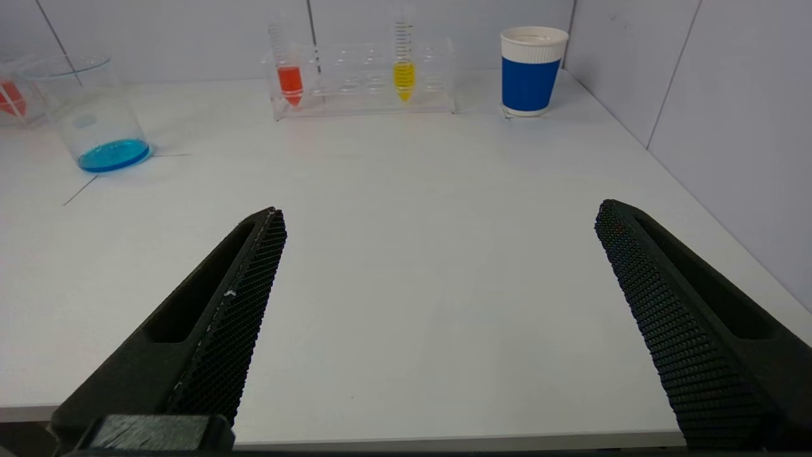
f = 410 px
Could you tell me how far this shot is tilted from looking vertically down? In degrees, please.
52 deg

